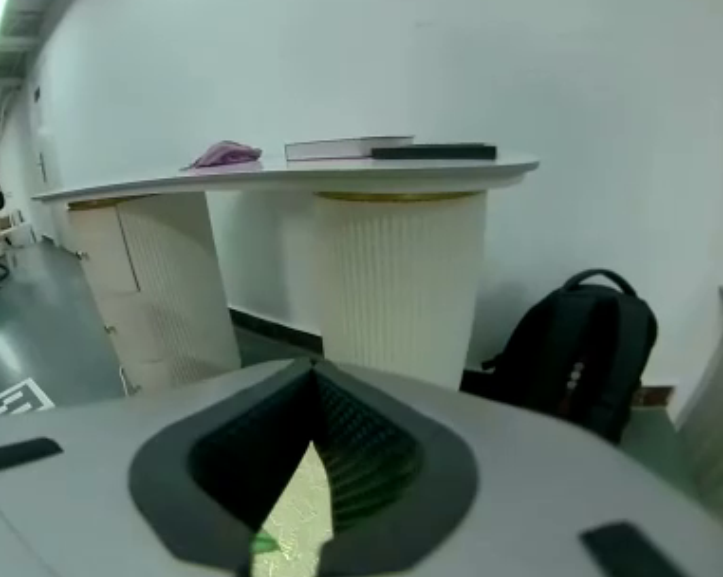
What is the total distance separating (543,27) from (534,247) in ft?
1.742

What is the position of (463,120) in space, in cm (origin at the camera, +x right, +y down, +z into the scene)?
(26.4, -39.2, 61.2)

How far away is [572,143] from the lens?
557 millimetres

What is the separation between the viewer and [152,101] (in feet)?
2.917

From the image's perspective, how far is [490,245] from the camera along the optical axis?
0.736 meters

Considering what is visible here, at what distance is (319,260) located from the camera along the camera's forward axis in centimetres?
45.1

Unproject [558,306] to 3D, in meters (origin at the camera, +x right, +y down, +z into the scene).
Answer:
(0.406, 0.050, 0.560)

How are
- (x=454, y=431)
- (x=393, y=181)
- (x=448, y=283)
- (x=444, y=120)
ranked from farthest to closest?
(x=444, y=120), (x=448, y=283), (x=393, y=181), (x=454, y=431)

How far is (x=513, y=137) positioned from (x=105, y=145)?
2042 mm

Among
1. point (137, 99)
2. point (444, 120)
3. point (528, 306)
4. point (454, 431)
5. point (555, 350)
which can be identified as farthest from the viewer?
point (137, 99)

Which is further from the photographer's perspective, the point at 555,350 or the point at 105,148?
the point at 105,148

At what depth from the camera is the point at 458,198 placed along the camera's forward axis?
0.343m

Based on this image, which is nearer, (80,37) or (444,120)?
(444,120)

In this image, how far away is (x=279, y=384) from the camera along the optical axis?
94 mm

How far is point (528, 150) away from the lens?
599mm

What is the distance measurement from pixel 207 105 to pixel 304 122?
44.3cm

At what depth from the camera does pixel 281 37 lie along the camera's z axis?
623 millimetres

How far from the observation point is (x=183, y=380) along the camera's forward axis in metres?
0.777

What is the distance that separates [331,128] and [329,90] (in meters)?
0.110

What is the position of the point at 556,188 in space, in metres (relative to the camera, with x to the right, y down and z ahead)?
(0.482, -0.216, 0.618)

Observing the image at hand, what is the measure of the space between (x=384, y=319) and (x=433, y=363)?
4.84 inches

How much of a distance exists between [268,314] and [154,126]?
102.1cm

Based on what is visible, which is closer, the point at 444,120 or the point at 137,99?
the point at 444,120
